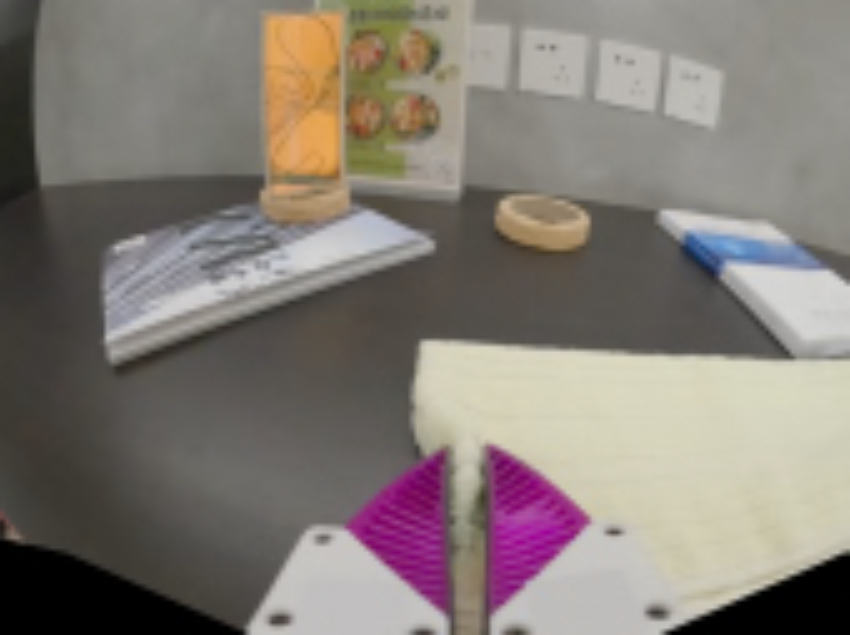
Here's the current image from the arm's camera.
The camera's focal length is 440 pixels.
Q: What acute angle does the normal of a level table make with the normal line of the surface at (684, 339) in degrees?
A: 0 degrees
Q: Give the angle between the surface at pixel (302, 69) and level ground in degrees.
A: 88 degrees
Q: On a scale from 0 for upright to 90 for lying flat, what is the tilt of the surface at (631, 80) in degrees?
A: 2 degrees
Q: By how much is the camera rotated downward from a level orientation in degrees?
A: 33 degrees
